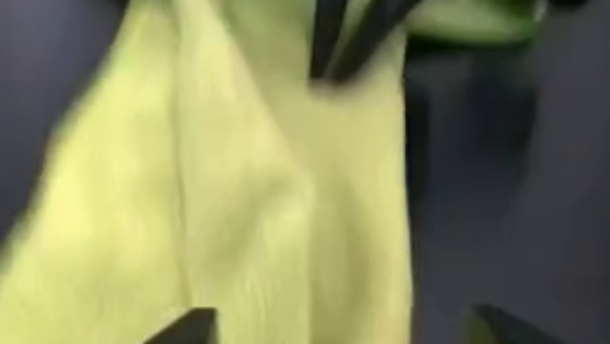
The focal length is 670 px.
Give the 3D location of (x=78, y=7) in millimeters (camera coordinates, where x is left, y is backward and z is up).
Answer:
(115, -336, 83)

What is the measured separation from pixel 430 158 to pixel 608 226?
72 mm

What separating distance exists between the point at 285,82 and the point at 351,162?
5.5 cm

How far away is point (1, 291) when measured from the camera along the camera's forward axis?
20.6 centimetres

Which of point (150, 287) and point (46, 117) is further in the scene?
point (46, 117)

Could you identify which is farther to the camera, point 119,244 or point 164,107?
point 164,107

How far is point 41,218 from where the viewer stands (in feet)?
0.75

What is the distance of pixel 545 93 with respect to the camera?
0.31m

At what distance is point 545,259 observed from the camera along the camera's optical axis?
23.9 cm

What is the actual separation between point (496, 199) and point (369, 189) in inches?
1.97

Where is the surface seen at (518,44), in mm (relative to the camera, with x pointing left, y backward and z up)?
(-108, -343, 64)

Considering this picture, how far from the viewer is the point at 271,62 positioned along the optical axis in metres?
0.31

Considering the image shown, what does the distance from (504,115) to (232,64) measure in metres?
0.12

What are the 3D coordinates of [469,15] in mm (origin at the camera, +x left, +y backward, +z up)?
(-84, -347, 79)

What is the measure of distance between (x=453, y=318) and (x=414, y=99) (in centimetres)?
12.0

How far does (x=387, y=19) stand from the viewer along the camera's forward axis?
0.29m

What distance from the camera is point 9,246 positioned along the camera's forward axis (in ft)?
0.73

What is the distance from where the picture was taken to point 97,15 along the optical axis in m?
0.33

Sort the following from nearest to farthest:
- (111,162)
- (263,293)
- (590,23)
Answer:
1. (263,293)
2. (111,162)
3. (590,23)

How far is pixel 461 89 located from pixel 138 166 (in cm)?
15.4

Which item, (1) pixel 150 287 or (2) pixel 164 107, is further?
(2) pixel 164 107

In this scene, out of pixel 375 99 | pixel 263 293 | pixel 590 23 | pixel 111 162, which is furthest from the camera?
pixel 590 23

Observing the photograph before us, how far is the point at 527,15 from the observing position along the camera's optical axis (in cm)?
35.6
